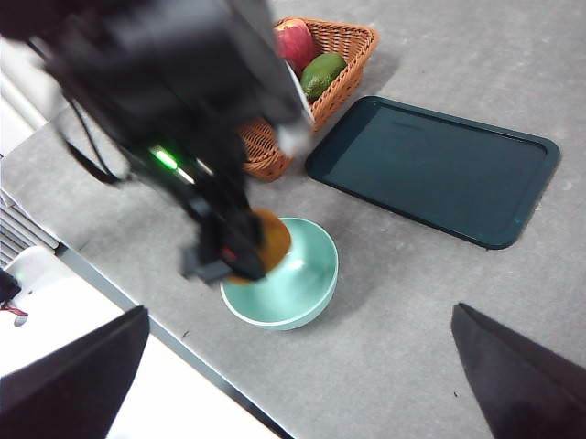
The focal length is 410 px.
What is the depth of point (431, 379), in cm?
36.2
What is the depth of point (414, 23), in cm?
68.1
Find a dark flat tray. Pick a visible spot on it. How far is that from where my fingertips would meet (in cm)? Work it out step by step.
Where the fingertips would meet: pixel (303, 317), depth ≈ 12.3 cm
Dark flat tray: pixel (435, 168), depth ≈ 49.2 cm
Forward = object depth - fingertip depth = 49.2 - 12.3 = 36.9 cm
Right of the fingertips ≈ 15.9 cm
Down from the fingertips ≈ -8.9 cm
Straight-line distance = √(forward² + right² + down²) = √(36.9² + 15.9² + (-8.9)²) = 41.2 cm
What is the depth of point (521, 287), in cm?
39.1
